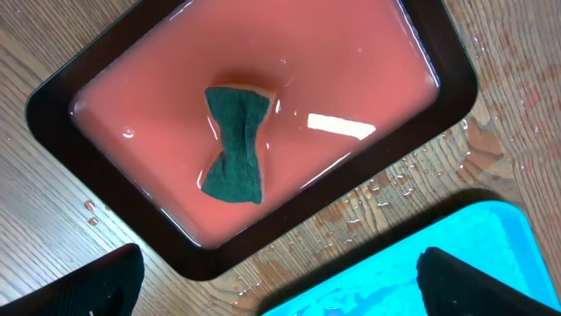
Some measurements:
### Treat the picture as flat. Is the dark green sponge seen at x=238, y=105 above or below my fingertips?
above

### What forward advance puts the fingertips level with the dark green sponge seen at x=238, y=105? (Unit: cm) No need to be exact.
13

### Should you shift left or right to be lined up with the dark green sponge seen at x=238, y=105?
left

